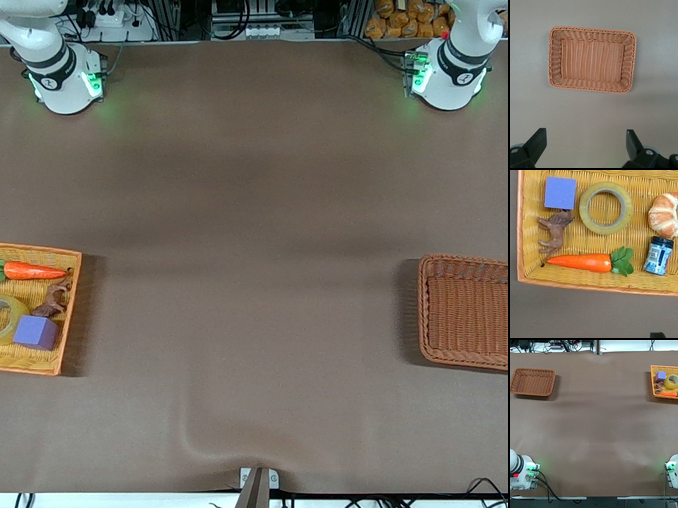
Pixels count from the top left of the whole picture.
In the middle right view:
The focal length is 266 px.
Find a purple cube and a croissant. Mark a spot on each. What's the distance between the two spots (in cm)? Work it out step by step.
Purple cube: pixel (560, 193), depth ≈ 53.2 cm
Croissant: pixel (666, 216), depth ≈ 55.5 cm
Gap in the image plane ≈ 22.2 cm
Depth gap = 55.5 − 53.2 = 2.3 cm
Straight-line distance = √(gap in the image plane² + depth gap²) = √(22.2² + 2.3²) = 22.3 cm
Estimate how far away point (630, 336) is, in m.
0.615
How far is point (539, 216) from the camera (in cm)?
58.8
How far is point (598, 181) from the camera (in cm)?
59.5
